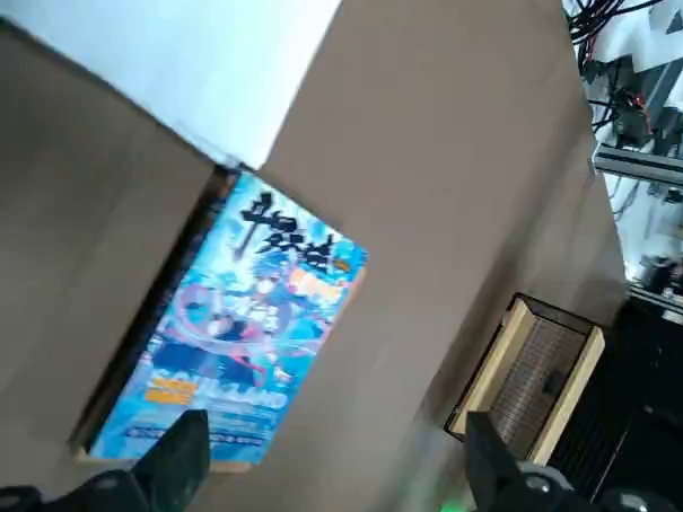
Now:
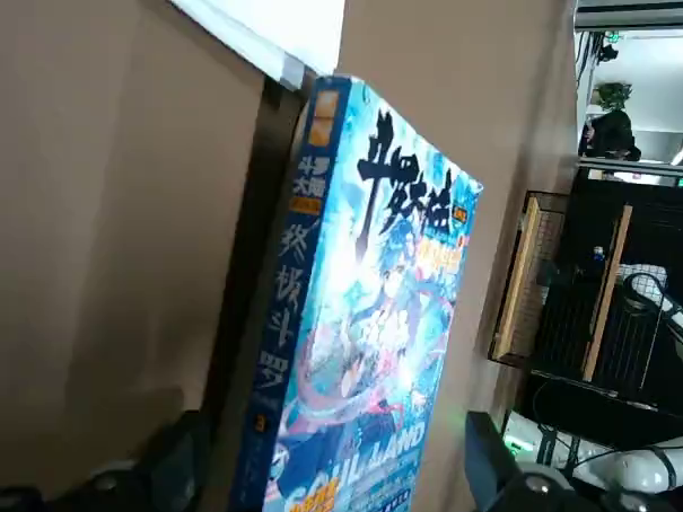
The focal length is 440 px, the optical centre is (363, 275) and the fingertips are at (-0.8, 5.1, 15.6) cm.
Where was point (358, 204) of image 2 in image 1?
[238, 231]
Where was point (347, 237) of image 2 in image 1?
[226, 245]
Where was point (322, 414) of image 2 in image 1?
[191, 335]
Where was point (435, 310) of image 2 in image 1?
[306, 320]
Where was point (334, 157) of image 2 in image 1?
[223, 204]
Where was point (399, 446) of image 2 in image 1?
[257, 398]
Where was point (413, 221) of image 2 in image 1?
[289, 255]
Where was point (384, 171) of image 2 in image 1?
[264, 220]
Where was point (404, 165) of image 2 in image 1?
[284, 221]
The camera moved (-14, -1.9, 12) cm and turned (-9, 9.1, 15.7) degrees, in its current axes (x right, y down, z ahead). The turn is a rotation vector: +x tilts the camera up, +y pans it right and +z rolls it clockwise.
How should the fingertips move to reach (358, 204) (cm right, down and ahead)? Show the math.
Match in image 1: (238, 231)
Lens distortion: small
Without the rotation = (238, 231) rotated by (9, -9.1, -15.7) degrees = (137, 204)
Disparity in x = 137 - 358 = -221 px
Pixels from centre = 137 - 363 = -226 px
Depth = (focal length × move right - pixels from centre × move ahead) / disparity = (440 × (-14) - (-226) × 12) / (-221) = (-6160 - (-2712)) / (-221) = -3448 / (-221) = 15.6 cm
Right of the camera = (x - centre x) × depth / focal length = (358 - 363) × 15.6 / 440 = -0.2 cm
Down from the camera = (y - centre y) × depth / focal length = (204 - 275) × 15.6 / 440 = -2.5 cm
Offset = (right, down, depth) - fingertips = (-0.2, -2.5, 15.6) - (-0.8, 5.1, 15.6) = (0.6, -7.6, 0.0) cm
Between the fingers? no
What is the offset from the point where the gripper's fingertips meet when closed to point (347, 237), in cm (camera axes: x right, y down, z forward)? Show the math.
Match in image 1: (226, 245)
Lens distortion: small
Without the rotation = (226, 245) rotated by (9, -9.1, -15.7) degrees = (129, 223)
Disparity in x = 129 - 347 = -218 px
Pixels from centre = 129 - 363 = -234 px
Depth = (focal length × move right - pixels from centre × move ahead) / disparity = (440 × (-14) - (-234) × 12) / (-218) = (-6160 - (-2808)) / (-218) = -3352 / (-218) = 15.4 cm
Right of the camera = (x - centre x) × depth / focal length = (347 - 363) × 15.4 / 440 = -0.6 cm
Down from the camera = (y - centre y) × depth / focal length = (237 - 275) × 15.4 / 440 = -1.3 cm
Offset = (right, down, depth) - fingertips = (-0.6, -1.3, 15.4) - (-0.8, 5.1, 15.6) = (0.2, -6.4, -0.2) cm
Between the fingers? no
